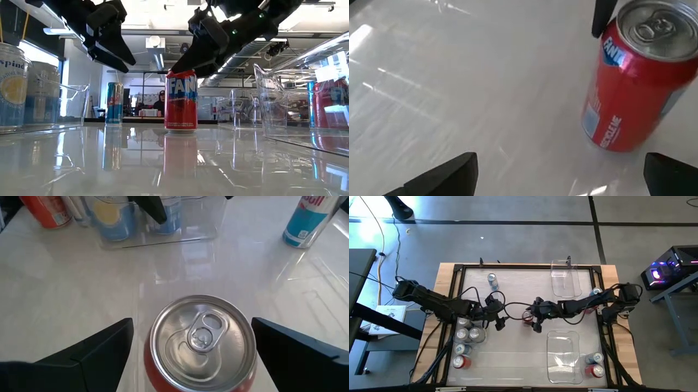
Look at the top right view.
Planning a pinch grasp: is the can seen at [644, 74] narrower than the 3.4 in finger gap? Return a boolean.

true

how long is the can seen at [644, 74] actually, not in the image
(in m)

0.12 m

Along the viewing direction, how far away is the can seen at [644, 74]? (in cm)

16 cm

